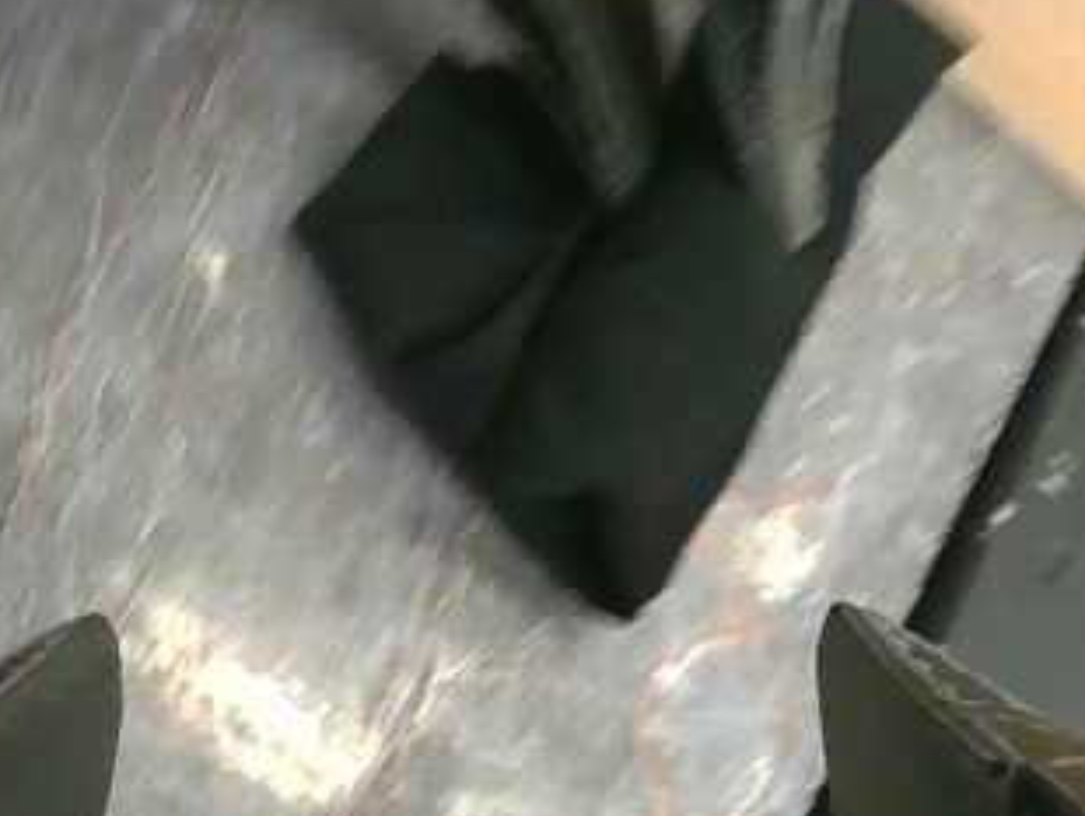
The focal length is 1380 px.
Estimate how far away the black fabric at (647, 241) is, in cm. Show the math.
Actual size ≈ 7.2 cm
Endpoints: (403, 97), (801, 332)
Size in the image = sqrt((801 - 403)^2 + (332 - 97)^2) = 462 px
Depth = focal length * actual size / size in the image = 1380 * 7.2 / 462 = 21.5 cm
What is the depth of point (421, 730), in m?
0.193
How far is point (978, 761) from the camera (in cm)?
10.1
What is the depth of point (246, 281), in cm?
20.2
